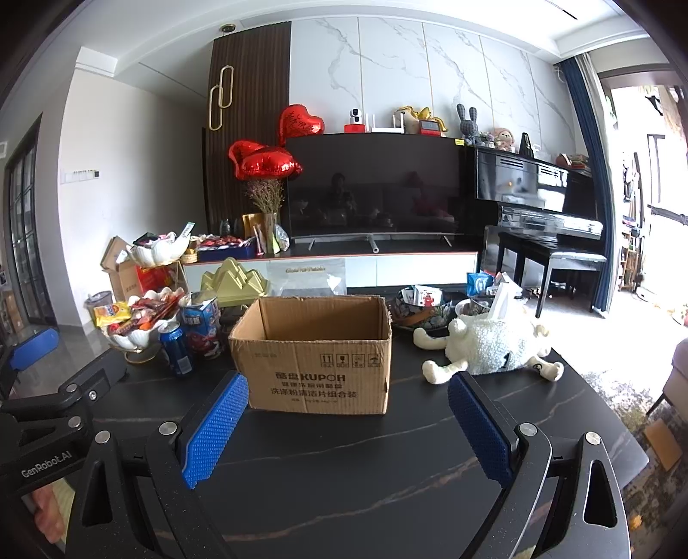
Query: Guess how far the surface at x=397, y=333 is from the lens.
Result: 25.7 in.
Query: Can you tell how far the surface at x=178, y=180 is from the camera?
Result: 108.3 in.
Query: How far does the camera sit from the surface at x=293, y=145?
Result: 60.9 in.
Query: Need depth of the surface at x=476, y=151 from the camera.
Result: 56.7 in.
